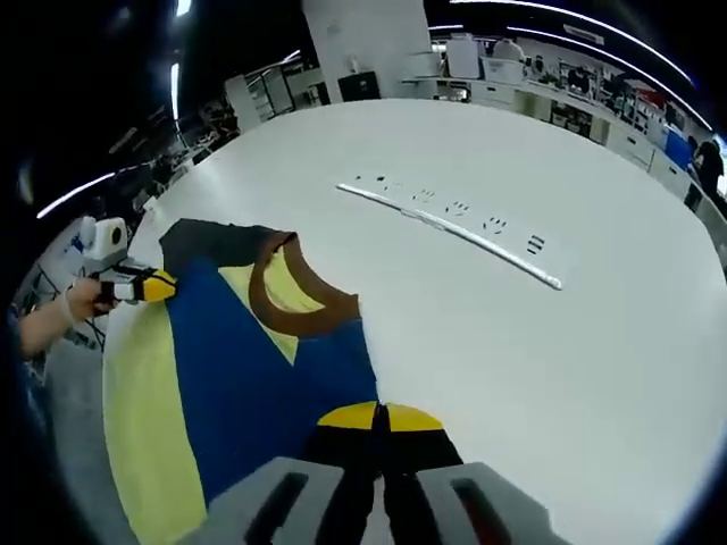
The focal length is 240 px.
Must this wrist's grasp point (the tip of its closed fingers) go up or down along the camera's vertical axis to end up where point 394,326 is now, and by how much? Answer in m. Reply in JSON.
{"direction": "up", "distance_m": 0.031}

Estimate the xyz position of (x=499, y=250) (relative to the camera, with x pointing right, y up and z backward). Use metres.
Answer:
(0.102, 0.034, -0.179)

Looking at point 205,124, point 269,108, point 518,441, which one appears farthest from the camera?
point 269,108

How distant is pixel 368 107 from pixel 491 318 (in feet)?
2.618

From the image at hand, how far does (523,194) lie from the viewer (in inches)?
8.53

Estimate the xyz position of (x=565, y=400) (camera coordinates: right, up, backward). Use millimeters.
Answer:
(114, -66, -100)

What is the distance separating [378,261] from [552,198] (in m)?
0.217

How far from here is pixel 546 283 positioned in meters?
0.151

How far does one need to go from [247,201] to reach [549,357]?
444 mm

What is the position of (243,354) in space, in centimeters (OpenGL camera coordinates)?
(-10.4, -5.0, -16.2)

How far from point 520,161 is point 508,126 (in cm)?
20.1

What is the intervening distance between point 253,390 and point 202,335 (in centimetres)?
9.1

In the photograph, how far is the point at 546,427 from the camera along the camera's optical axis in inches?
3.75

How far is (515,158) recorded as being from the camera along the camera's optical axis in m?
0.271

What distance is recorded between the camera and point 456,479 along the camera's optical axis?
0.047 m

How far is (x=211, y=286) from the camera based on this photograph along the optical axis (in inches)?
8.62

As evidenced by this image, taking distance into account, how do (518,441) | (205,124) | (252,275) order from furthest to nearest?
(205,124) → (252,275) → (518,441)

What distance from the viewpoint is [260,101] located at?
11.930 ft

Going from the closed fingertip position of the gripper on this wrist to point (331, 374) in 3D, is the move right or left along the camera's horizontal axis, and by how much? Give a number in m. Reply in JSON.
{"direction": "left", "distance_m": 0.041}

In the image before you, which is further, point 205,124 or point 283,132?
point 205,124

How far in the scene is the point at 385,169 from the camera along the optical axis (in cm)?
29.3

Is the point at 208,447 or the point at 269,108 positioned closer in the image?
the point at 208,447

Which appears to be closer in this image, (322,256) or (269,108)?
(322,256)

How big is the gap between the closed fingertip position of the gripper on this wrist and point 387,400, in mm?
12

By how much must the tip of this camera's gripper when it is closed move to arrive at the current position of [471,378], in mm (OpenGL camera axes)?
(45, 3, 0)

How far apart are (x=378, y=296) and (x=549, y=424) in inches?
5.80

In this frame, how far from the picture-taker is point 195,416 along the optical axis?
0.134 m
